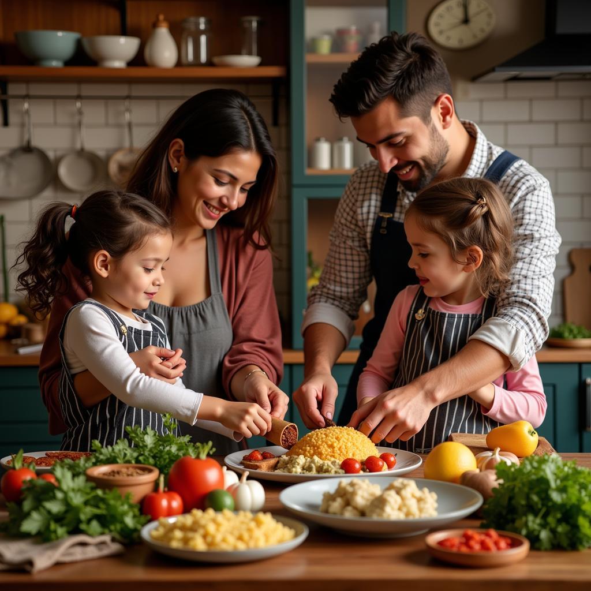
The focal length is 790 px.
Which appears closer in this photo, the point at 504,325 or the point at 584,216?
the point at 504,325

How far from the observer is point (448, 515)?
3.98 feet

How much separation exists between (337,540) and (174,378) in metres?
0.72

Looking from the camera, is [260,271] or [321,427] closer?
[321,427]

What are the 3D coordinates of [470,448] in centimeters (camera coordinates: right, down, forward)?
(39, 34, 175)

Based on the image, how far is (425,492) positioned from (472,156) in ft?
4.08

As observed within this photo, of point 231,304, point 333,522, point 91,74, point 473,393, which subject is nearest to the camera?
point 333,522

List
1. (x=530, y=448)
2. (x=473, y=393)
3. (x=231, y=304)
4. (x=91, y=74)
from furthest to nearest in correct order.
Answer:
(x=91, y=74) > (x=231, y=304) > (x=473, y=393) > (x=530, y=448)

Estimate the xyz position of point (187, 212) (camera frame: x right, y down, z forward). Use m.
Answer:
(-0.31, -0.24, 2.27)

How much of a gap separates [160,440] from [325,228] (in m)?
2.47

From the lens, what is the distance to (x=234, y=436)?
80.1 inches

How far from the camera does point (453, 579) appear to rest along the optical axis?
1094 millimetres

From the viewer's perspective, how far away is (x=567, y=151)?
4.20 metres

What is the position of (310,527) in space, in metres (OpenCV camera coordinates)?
(0.02, 0.39, 1.33)

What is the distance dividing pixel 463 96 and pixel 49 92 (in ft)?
7.13

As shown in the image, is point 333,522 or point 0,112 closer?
point 333,522

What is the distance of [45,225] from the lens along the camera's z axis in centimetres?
203

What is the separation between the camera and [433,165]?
7.26 ft

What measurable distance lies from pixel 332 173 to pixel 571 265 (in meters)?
1.44

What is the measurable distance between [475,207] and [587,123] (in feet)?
8.39

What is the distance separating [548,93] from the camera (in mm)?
4176

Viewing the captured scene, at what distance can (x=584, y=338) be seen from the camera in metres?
3.65

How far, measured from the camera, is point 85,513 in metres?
1.18
